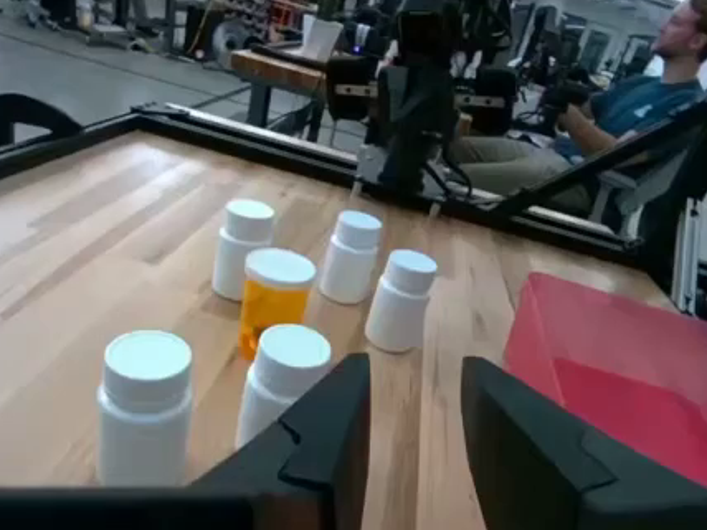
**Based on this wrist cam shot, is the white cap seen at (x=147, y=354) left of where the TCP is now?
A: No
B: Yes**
B

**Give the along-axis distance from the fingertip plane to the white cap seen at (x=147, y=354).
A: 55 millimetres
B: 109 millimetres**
B

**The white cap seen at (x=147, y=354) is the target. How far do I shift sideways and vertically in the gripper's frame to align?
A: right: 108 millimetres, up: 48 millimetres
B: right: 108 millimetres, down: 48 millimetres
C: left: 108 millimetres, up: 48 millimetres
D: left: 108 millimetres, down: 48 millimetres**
D

